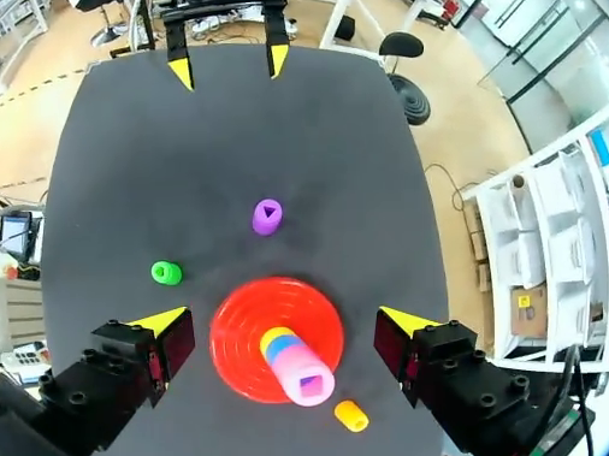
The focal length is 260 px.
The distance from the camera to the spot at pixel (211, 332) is 27.5 cm.
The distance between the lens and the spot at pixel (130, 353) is 5.7 cm.
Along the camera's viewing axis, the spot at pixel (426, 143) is 148.9 cm out.
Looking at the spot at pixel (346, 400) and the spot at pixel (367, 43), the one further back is the spot at pixel (367, 43).
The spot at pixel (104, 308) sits 25.9 cm from the camera.
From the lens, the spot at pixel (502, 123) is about 185.8 cm away.
